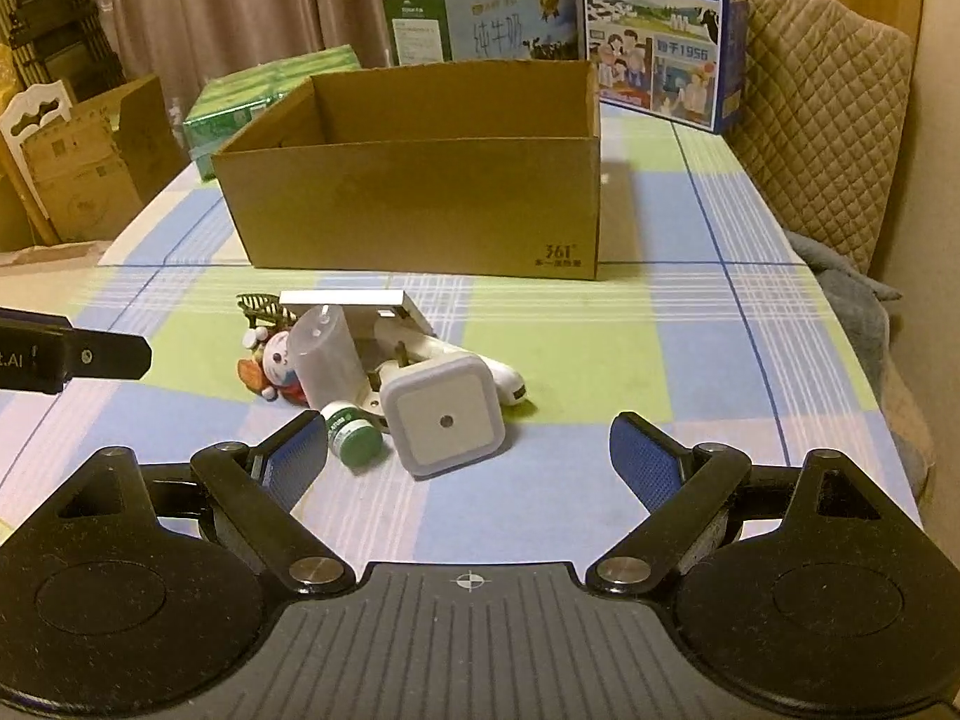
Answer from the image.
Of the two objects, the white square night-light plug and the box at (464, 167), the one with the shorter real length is the white square night-light plug.
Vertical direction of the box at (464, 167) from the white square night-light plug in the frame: up
